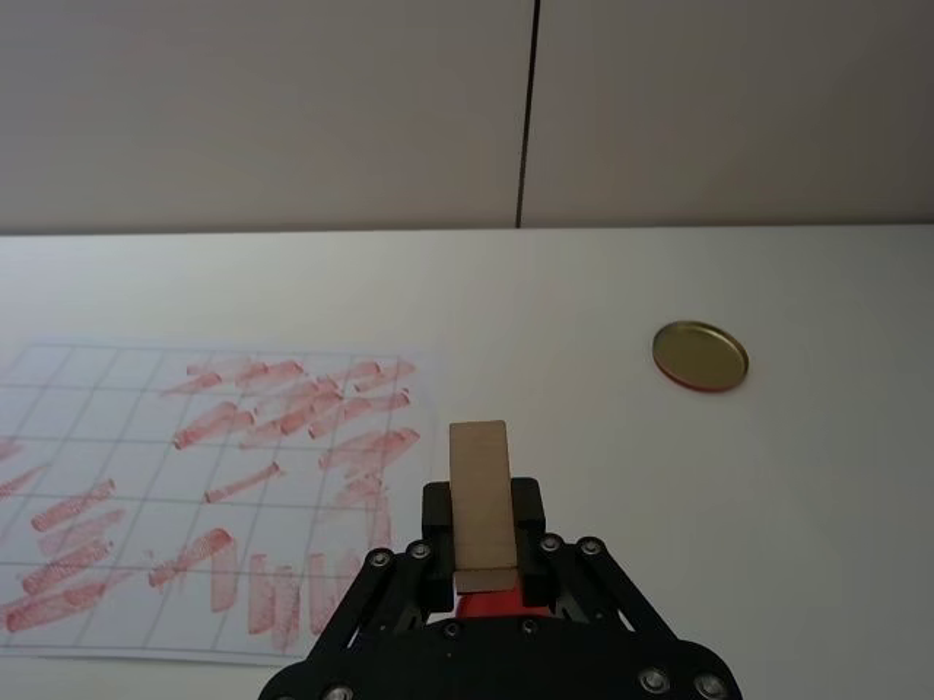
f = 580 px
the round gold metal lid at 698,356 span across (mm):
65
